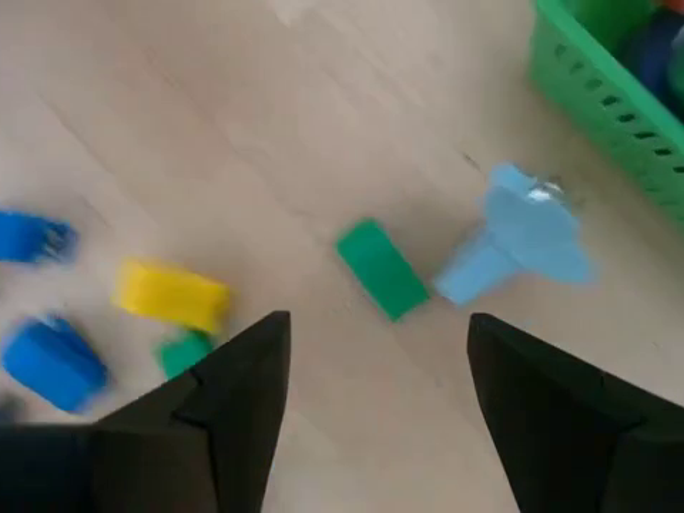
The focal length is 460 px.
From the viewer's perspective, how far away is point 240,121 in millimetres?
183

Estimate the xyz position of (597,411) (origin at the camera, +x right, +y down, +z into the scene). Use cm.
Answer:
(3.5, 2.1, 6.2)

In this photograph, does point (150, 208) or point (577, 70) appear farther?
point (150, 208)

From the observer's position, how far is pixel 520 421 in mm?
81

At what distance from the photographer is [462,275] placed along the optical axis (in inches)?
6.11

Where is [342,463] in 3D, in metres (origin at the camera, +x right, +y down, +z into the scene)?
(0.000, 0.082, 0.183)

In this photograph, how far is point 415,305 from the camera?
16.7 cm

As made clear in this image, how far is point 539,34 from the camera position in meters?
0.14

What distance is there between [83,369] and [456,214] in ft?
0.51

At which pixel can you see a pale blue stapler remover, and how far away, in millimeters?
(523, 234), 135 millimeters

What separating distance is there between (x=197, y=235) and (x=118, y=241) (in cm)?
3.3

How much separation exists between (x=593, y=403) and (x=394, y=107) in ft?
0.46

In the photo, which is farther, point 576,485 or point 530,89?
point 530,89

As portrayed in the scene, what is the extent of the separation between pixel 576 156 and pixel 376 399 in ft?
0.40

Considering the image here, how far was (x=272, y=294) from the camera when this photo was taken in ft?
0.60

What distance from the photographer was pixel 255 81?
18.2 centimetres

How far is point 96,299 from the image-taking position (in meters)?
0.19

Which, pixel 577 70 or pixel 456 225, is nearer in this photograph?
pixel 577 70
